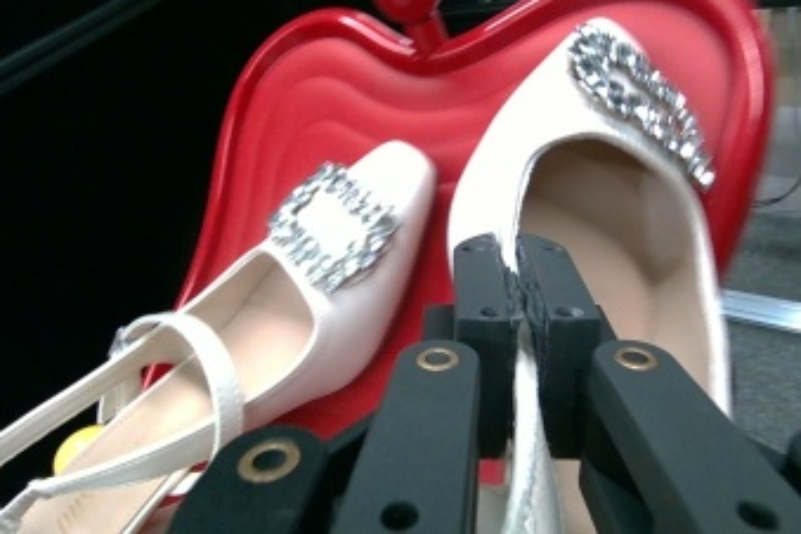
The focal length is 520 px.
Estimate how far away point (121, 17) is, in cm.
96.0
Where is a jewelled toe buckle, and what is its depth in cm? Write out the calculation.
Pixel: (331, 225)
Opposite edges: (296, 264), (368, 192)
Apparent size = √((368 − 296)² + (264 − 192)²) = 102 px
Actual size ≈ 3.9 cm
Depth = focal length × actual size / apparent size = 520 × 3.9 / 102 = 19.9 cm
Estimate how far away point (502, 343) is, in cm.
8.1
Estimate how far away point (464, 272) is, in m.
0.095
